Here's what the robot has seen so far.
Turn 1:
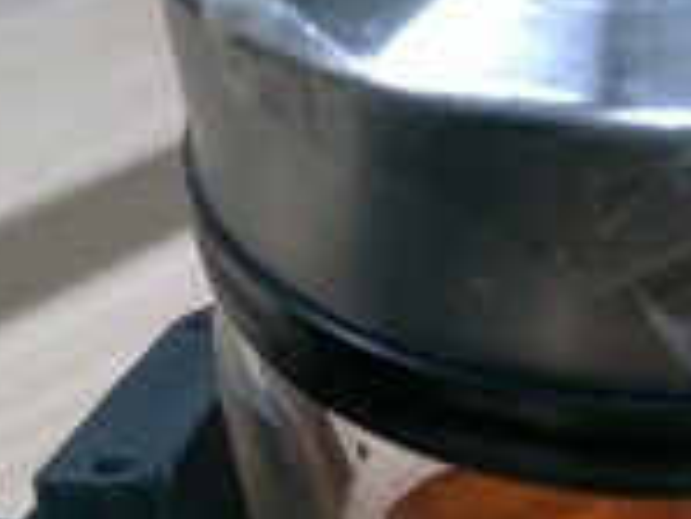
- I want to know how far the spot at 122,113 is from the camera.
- ~13.4 in
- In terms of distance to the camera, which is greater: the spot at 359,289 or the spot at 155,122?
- The spot at 155,122
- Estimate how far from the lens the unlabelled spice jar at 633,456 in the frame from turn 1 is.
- ~2.1 in
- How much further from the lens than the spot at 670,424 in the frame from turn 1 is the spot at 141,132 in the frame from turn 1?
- ~11.0 in
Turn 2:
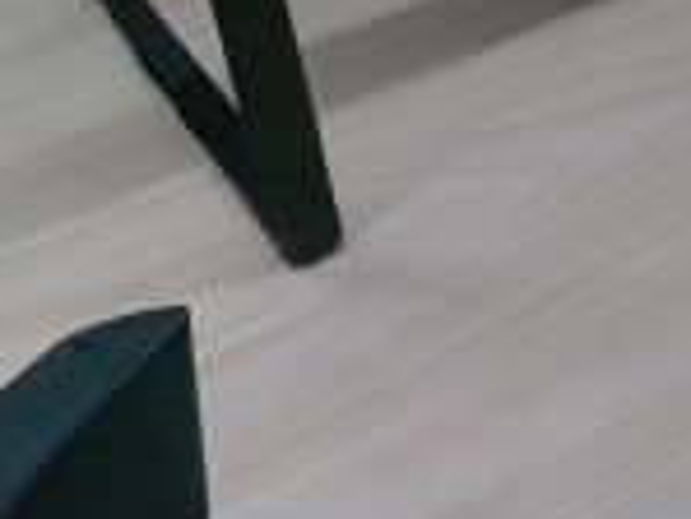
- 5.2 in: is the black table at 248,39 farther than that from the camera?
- Yep
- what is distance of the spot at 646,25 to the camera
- ~11.3 in
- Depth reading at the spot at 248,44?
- ~7.9 in
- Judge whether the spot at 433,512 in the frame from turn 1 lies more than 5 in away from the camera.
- Nope
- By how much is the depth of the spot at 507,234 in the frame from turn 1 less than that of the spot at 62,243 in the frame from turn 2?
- 8.5 in
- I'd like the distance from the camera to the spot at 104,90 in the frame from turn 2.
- ~12.9 in
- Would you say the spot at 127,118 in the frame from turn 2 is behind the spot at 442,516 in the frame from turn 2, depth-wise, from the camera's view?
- Yep
